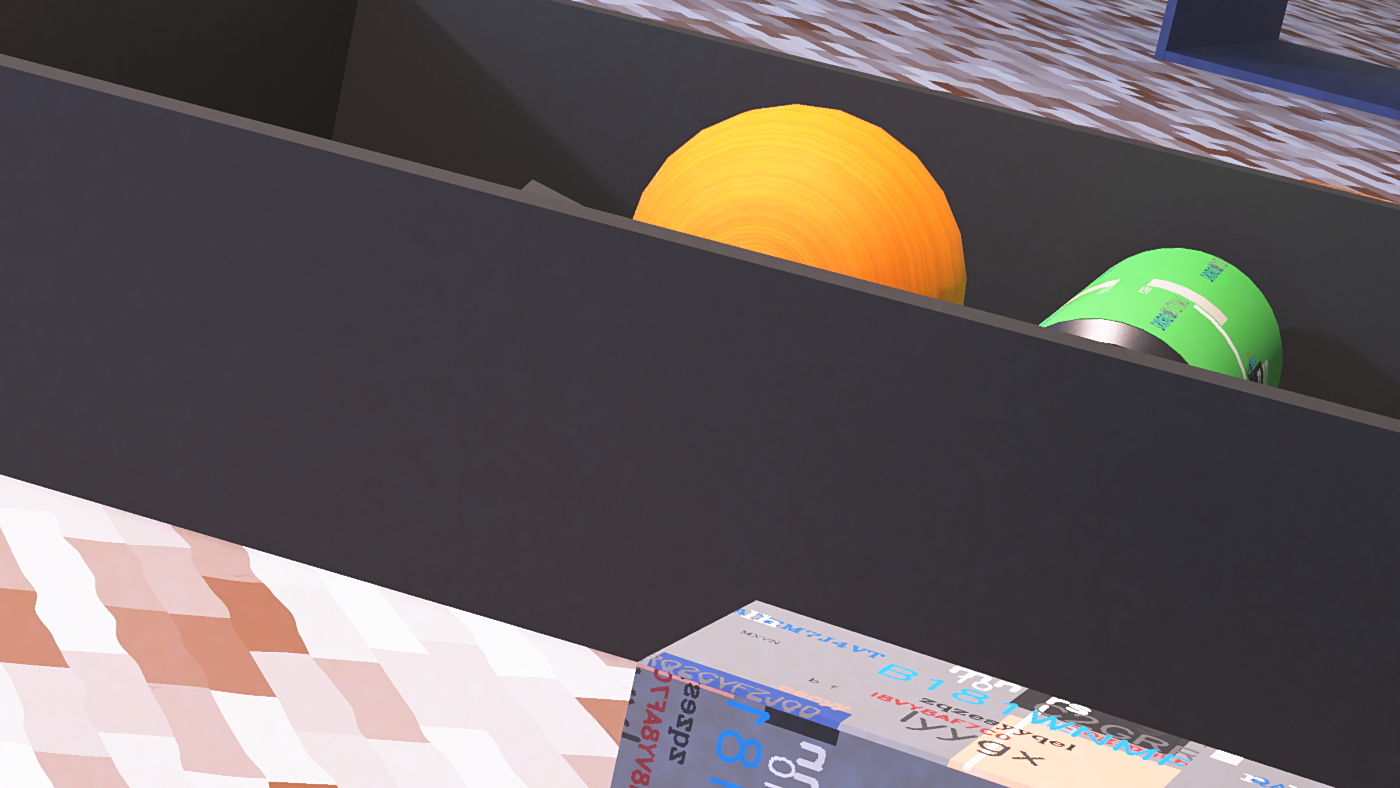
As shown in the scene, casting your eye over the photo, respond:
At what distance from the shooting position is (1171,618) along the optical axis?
0.56 m

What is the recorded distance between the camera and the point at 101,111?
0.60m

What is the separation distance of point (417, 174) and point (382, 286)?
0.02m

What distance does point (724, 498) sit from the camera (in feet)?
1.90

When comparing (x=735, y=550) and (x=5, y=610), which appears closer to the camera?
(x=5, y=610)

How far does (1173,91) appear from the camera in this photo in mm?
1695

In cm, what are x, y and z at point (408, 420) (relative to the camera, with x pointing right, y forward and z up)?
(-5.2, 59.2, -0.5)

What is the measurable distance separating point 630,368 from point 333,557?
2.66 inches

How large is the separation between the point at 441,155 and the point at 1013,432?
1.173 feet

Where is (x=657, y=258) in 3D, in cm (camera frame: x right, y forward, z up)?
(-0.7, 57.4, 2.4)

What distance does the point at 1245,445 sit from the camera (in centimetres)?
55.1

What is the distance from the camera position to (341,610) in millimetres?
580

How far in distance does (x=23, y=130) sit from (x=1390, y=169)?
1060 millimetres

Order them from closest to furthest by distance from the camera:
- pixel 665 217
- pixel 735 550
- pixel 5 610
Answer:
1. pixel 5 610
2. pixel 735 550
3. pixel 665 217

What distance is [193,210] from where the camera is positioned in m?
0.60

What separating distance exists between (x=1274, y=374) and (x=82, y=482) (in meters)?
0.31

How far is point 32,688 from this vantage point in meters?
0.51

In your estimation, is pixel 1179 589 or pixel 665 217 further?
pixel 665 217

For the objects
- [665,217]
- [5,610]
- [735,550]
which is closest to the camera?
[5,610]

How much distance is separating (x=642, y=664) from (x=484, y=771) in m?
0.07

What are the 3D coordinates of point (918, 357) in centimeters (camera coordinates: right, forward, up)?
(3.7, 56.4, 0.6)

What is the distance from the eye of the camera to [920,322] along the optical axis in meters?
0.56
